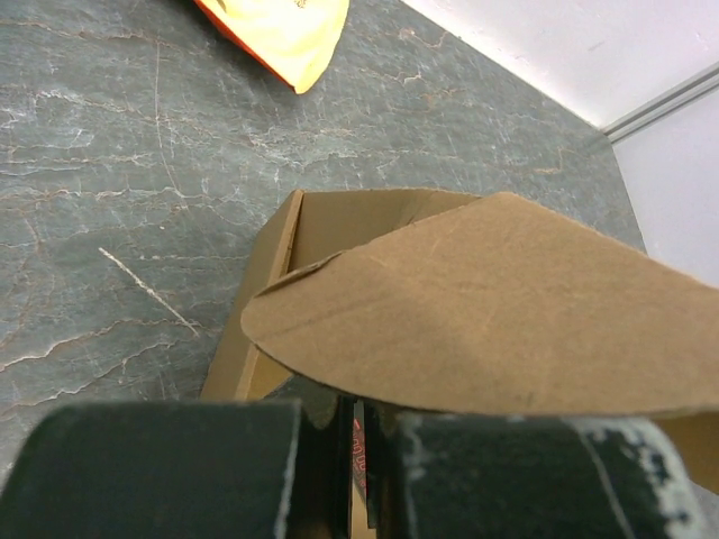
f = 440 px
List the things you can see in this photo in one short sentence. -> An open brown box with its flap raised, part of a yellow and orange item, a grey veined surface, white panels and dark gripper fingers are in view.
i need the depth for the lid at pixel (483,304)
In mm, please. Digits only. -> 79
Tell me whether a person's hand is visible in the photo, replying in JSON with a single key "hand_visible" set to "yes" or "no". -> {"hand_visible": "no"}
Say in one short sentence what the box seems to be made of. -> The box seems to be made of brown cardboard.
